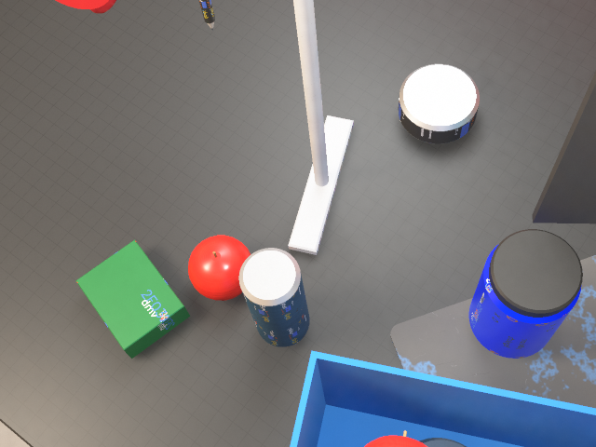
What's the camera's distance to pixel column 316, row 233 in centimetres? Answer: around 84.0 centimetres
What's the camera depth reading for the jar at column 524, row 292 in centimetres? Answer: around 66.7 centimetres
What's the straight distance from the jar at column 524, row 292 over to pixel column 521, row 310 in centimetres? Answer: around 1.5 centimetres
